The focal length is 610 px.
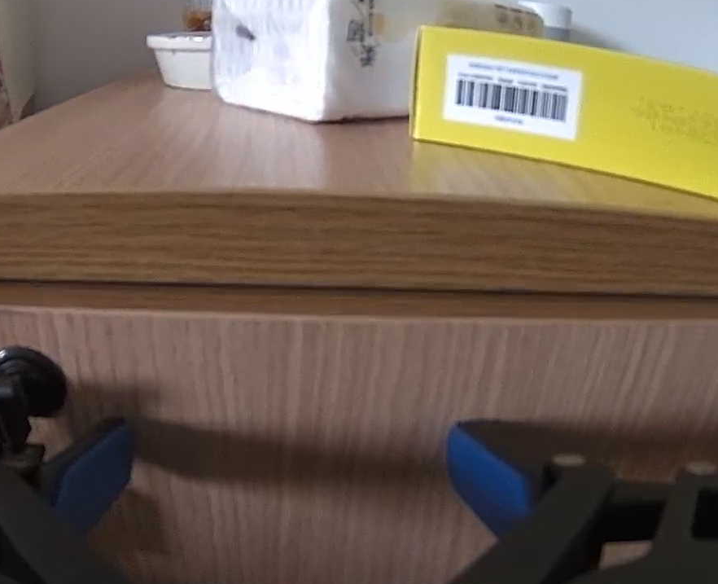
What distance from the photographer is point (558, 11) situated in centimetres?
49.3

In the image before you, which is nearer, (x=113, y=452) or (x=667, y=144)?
(x=113, y=452)

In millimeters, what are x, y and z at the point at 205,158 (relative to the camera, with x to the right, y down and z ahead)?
(-43, -38, 165)

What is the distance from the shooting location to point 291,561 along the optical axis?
0.543 ft

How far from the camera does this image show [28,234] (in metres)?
0.135

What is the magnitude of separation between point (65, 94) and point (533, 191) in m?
0.524

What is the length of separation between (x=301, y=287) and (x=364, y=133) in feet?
0.249

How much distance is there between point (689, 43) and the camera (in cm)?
58.8

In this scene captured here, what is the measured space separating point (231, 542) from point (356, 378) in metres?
0.065

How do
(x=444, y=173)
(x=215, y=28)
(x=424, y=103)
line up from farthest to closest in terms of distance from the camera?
1. (x=215, y=28)
2. (x=424, y=103)
3. (x=444, y=173)

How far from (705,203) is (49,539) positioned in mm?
189

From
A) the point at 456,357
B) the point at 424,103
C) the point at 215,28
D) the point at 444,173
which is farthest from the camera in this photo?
the point at 215,28

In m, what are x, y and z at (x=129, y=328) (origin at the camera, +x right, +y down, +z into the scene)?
(-0.054, 0.009, 0.135)

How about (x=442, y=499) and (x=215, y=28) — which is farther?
(x=215, y=28)

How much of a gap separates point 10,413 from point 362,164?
0.114 meters

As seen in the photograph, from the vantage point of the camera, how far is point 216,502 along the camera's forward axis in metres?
0.155

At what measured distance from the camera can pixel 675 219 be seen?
151 mm

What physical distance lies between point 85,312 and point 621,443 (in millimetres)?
148

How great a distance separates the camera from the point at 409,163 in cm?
17.1

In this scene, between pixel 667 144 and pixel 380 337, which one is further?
pixel 667 144

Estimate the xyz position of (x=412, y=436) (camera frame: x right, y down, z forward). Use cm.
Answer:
(1.4, 3.7, 15.0)

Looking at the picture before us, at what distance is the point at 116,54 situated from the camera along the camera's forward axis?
516mm

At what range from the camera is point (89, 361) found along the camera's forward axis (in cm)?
13.6
